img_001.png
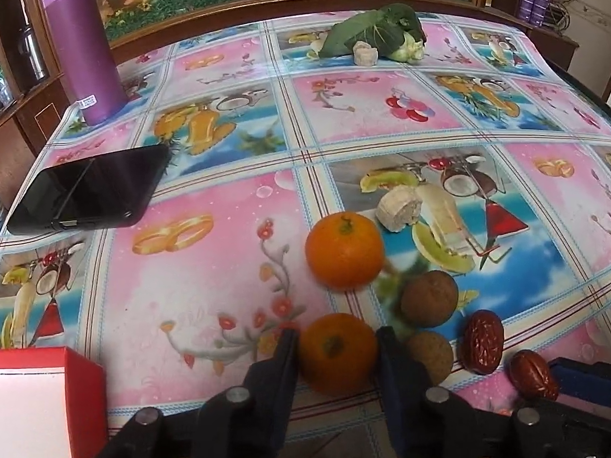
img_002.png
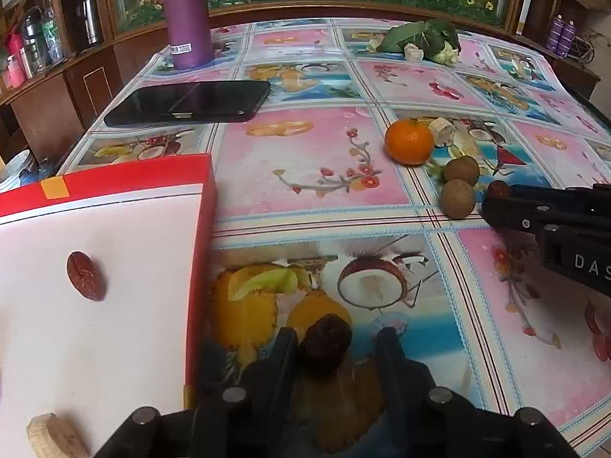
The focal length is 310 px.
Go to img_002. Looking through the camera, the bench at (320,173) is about 197 mm away.
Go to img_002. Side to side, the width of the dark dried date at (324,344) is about 18 mm.
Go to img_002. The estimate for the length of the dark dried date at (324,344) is 26 mm.
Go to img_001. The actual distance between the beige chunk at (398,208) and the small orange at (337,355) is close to 79 mm.
